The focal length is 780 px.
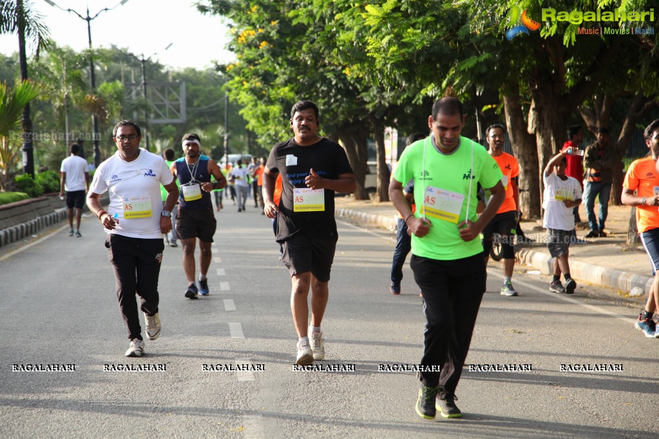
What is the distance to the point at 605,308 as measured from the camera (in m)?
8.62

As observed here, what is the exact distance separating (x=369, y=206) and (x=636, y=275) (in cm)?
1845

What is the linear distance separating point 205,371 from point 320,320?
975 mm

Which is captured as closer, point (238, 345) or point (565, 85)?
point (238, 345)

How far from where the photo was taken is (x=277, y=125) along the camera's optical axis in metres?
35.0

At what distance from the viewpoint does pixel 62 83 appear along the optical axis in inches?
1296

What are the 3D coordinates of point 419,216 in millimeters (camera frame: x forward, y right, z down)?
(4711, 544, -17)

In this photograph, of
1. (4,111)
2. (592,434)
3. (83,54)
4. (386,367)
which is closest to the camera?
(592,434)

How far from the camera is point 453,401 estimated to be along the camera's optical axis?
481cm

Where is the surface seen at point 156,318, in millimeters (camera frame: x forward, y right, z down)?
(6551, -1453, 834)

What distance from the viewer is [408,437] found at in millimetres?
4414

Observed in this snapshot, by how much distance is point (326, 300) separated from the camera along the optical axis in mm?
6266

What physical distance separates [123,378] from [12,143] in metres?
16.8

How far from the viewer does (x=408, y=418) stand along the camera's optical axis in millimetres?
4758

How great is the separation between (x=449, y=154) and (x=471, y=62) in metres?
8.12

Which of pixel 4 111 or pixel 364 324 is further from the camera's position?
pixel 4 111

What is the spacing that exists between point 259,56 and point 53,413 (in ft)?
81.7

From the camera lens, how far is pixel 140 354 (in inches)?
249

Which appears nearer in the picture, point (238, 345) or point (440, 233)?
point (440, 233)

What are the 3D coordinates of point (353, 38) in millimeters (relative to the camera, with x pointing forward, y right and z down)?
(15977, 500, -3694)

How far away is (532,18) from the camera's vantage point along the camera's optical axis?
374 inches

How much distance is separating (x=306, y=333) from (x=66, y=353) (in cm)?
206

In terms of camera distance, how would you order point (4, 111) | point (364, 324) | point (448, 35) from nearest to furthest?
1. point (364, 324)
2. point (448, 35)
3. point (4, 111)
